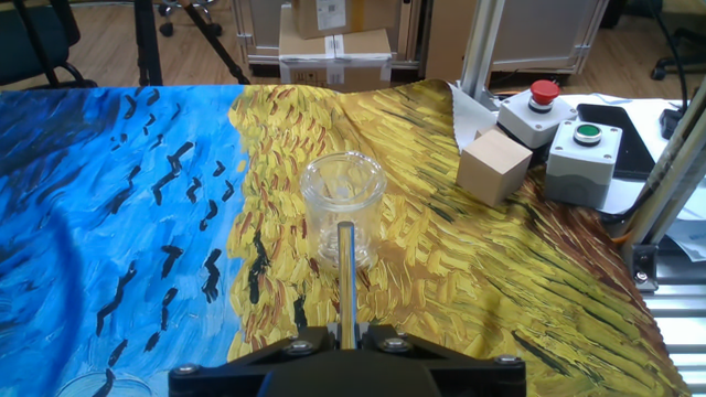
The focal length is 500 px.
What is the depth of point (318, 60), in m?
1.686
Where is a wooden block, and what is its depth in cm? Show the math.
Position in the image: (493, 164)
Edges: (474, 195), (510, 139)
Apparent span = √((510 − 474)² + (195 − 139)²) = 67 px
Actual span ≈ 7.9 cm
Distance from the camera = focal length × actual span / apparent span = 500 × 7.9 / 67 = 59.0 cm
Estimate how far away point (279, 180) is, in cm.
63.3
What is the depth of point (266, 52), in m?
2.133
